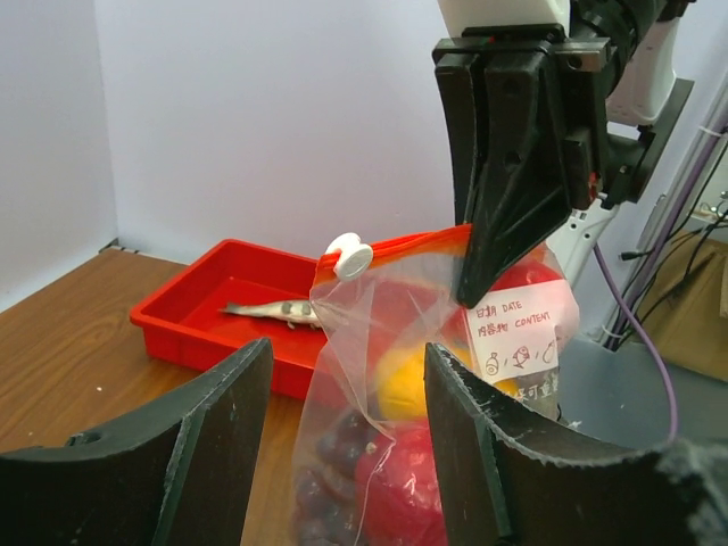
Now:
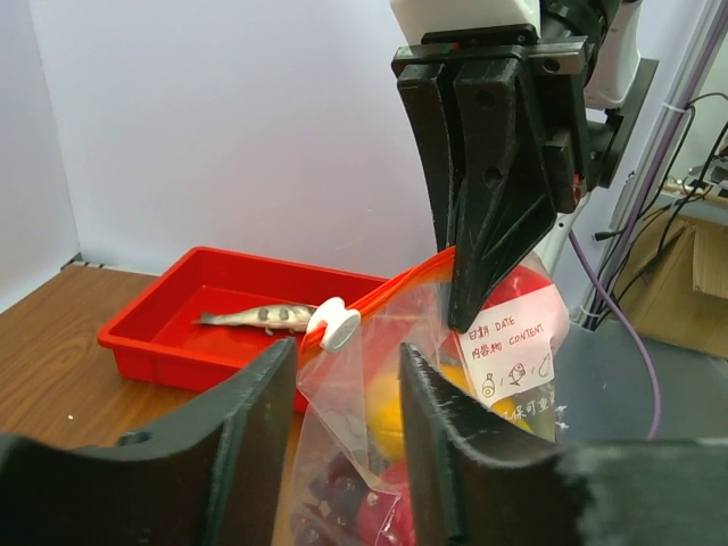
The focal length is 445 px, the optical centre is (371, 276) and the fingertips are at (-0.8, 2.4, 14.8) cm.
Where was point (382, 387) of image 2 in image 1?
[390, 360]
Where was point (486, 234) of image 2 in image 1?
[501, 216]
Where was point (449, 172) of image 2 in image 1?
[473, 154]
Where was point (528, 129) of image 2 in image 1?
[549, 120]
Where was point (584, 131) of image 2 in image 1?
[602, 130]
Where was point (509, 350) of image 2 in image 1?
[514, 332]
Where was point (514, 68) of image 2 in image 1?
[540, 61]
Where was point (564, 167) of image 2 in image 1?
[581, 162]
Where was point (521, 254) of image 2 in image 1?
[534, 242]
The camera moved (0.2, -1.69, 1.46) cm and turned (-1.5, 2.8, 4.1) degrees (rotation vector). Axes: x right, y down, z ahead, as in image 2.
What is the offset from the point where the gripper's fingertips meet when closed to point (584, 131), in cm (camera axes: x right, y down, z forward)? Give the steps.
Match in image 1: (602, 130)
Lens distortion: small
Corrected for the turn = (602, 130) rotated by (1.5, -2.8, -4.1) degrees = (566, 105)
Shift in y = 105 - 131 = -26 px
Pixels from centre = 105 - 276 = -171 px
Depth = (focal length × move down - pixels from centre × move ahead) / shift = (445 × (-1.69) - (-171) × 1.46) / (-26) = (-752.05 - (-249.66)) / (-26) = -502.39 / (-26) = 19.3 cm
Right of the camera = (x - centre x) × depth / focal length = (584 - 371) × 19.3 / 445 = 9.2 cm
Down from the camera = (y - centre y) × depth / focal length = (131 - 276) × 19.3 / 445 = -6.3 cm
Offset = (right, down, depth) - fingertips = (9.2, -6.3, 19.3) - (-0.8, 2.4, 14.8) = (10.0, -8.7, 4.5) cm
Between the fingers? no
